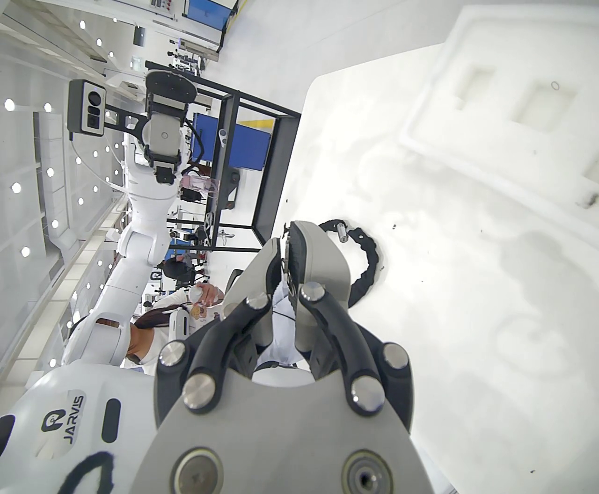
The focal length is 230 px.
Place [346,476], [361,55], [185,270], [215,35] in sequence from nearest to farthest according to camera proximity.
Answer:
[346,476] → [361,55] → [185,270] → [215,35]

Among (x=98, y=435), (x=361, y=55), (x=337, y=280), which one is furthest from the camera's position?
(x=361, y=55)

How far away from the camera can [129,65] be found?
204.24 inches

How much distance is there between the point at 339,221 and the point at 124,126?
0.436m

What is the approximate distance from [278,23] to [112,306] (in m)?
3.061

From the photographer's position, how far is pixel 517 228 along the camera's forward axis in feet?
0.835

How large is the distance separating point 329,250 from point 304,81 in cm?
208.3

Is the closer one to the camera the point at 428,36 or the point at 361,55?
the point at 428,36

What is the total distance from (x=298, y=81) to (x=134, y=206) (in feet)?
6.154

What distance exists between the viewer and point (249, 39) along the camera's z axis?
3106 millimetres

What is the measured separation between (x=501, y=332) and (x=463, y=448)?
0.180m

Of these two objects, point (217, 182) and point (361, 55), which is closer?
point (217, 182)

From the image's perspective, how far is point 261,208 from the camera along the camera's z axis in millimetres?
1375

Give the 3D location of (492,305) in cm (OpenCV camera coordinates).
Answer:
(25.6, 8.7, 27.2)

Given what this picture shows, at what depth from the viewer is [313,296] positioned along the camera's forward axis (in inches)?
3.32

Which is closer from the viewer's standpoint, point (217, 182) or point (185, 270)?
point (217, 182)

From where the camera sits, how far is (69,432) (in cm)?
27.2

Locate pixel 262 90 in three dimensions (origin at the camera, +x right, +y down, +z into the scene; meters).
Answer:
(-0.372, -1.729, 2.555)

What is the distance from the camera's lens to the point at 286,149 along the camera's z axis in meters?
1.209

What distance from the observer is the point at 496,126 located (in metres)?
0.250

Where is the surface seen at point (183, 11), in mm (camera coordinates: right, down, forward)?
(-2313, -4760, 4282)

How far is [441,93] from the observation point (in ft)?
1.010
